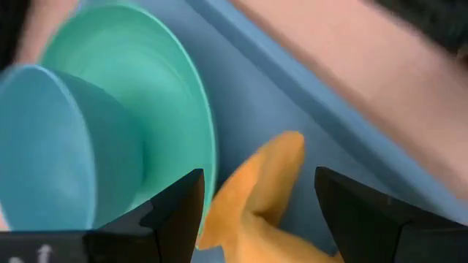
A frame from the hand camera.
the light blue bowl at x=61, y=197 left-right relation to gripper	left
sideways move to the yellow cloth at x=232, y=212 (centimetres; count left as positive)	+1.2
up/down move to align with the light blue bowl (tool frame) (centimetres; use signs: + is down)	+6.4
forward fingertip travel left to the light blue bowl (centimetres)	7.2
